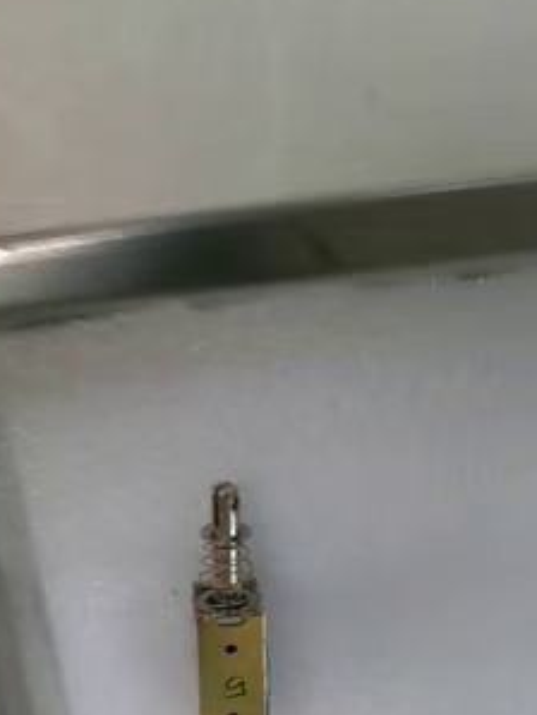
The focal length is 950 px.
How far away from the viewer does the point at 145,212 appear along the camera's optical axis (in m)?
0.178

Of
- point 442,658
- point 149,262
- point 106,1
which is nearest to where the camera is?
point 149,262

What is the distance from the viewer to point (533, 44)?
0.181 meters

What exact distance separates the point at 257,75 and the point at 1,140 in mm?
47

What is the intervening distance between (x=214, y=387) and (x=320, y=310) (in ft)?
0.081

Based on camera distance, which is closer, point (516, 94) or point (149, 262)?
point (149, 262)

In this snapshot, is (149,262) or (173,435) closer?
(149,262)

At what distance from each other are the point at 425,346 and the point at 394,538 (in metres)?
0.040

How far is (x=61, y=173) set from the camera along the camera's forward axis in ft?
0.573

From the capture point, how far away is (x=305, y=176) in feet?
0.592

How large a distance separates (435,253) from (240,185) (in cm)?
4.2

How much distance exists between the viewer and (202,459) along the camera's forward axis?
184mm

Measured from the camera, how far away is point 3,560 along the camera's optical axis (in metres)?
0.180

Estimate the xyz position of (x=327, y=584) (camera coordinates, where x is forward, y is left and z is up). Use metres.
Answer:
(0.193, -0.012, -0.047)

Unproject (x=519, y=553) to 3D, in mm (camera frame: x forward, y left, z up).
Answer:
(197, -52, -41)

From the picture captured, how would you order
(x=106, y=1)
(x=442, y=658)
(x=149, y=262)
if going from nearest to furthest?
1. (x=149, y=262)
2. (x=106, y=1)
3. (x=442, y=658)

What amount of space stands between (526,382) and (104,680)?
106 mm

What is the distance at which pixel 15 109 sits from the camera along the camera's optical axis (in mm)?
172

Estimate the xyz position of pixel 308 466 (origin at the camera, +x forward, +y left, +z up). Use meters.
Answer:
(0.187, -0.008, -0.022)

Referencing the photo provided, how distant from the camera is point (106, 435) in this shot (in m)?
0.181

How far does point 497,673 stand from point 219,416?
8.5cm

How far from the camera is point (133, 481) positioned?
183 millimetres

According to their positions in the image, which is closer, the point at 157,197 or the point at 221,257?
the point at 221,257
